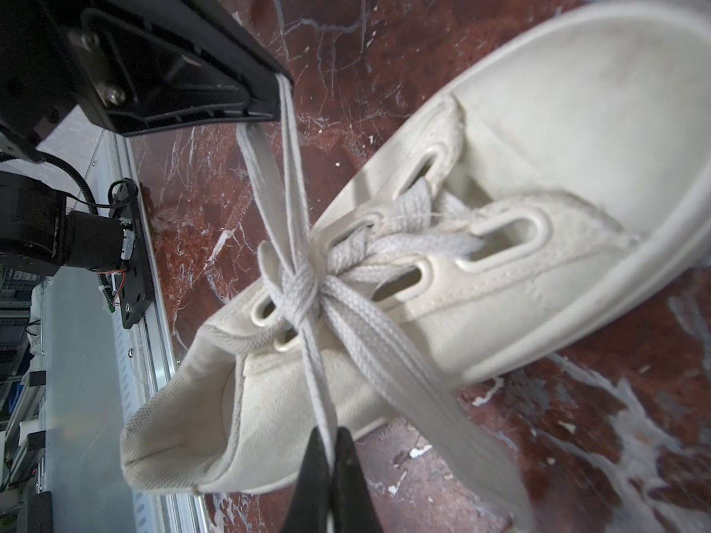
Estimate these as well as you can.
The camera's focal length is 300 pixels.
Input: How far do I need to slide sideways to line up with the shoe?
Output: Right 65 mm.
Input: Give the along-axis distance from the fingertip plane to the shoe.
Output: 16 mm.
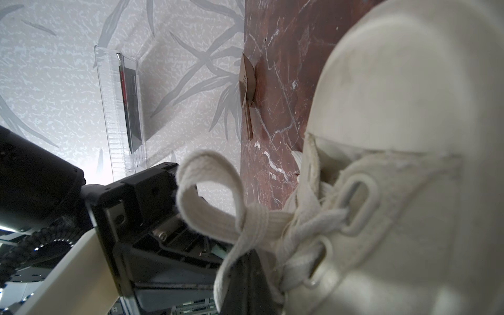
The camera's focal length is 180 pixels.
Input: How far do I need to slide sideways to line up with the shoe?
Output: Right 44 mm.
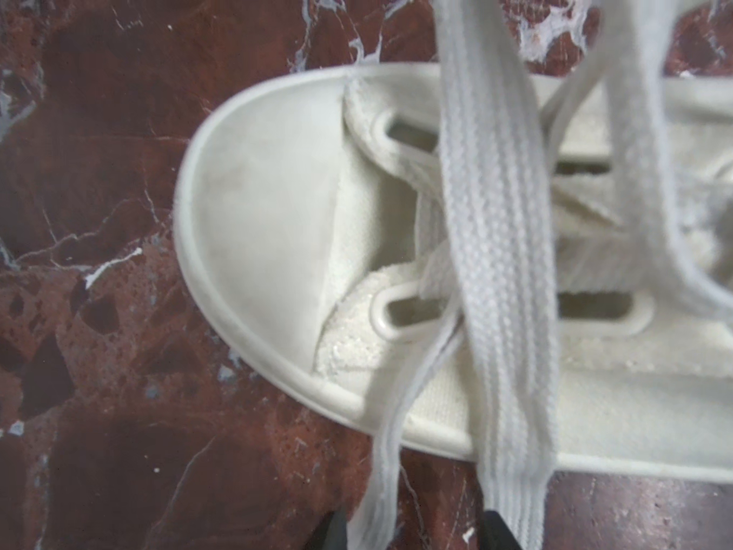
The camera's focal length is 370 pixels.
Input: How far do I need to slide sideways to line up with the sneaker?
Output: Right 33 mm.
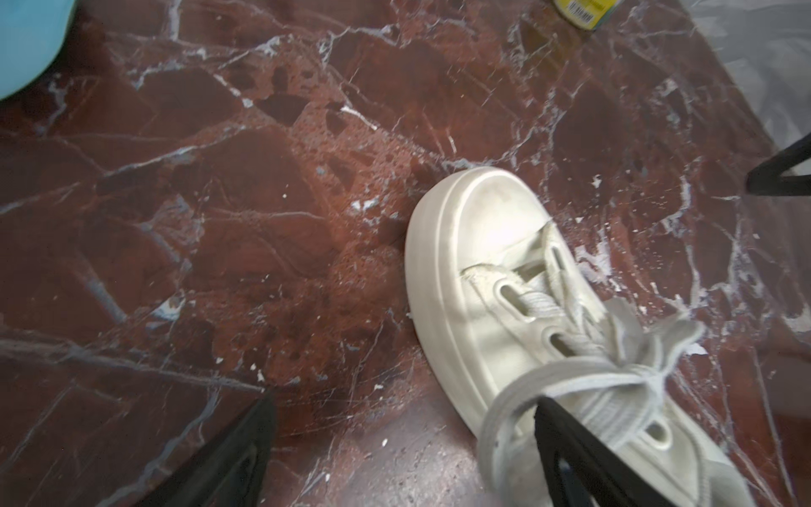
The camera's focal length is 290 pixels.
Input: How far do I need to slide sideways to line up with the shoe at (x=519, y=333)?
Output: Right 57 mm.
